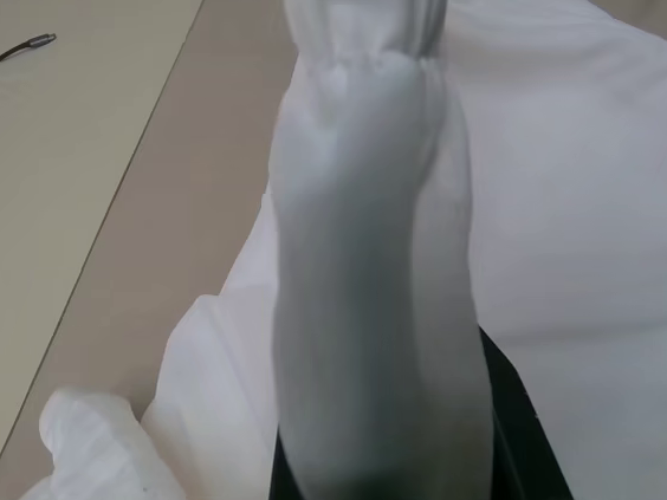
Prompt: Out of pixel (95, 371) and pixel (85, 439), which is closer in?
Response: pixel (85, 439)

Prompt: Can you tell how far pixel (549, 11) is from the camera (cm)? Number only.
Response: 28.3

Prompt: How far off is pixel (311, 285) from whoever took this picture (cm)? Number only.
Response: 6.2

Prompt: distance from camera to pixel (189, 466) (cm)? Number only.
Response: 19.5

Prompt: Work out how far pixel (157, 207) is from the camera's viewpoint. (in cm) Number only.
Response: 30.3

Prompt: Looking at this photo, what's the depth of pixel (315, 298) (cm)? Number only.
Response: 6.2

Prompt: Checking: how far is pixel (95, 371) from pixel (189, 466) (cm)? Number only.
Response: 9.4

